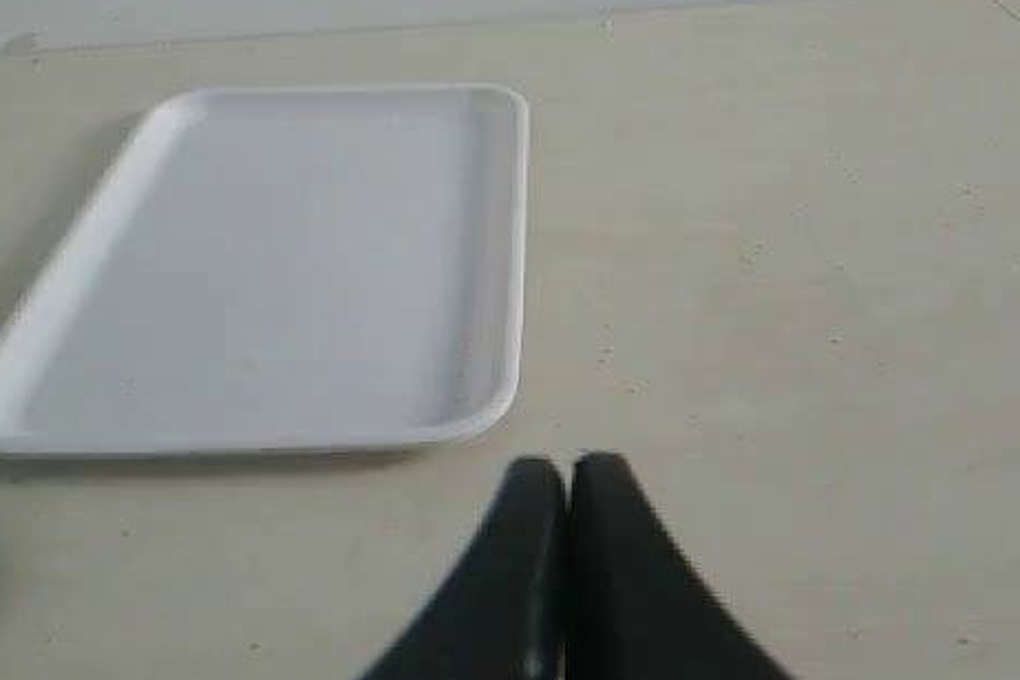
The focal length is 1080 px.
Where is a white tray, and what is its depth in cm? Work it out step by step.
Location: (285, 272)
Opposite edges: (41, 275), (522, 264)
Apparent size = sqrt((522 - 41)**2 + (275 - 264)**2) = 481 px
Physical size ~ 19.4 cm
Depth = focal length * physical size / apparent size = 1080 * 19.4 / 481 = 43.6 cm
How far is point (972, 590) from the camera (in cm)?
32.2
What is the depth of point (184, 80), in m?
0.61
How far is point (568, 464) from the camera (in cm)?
36.3
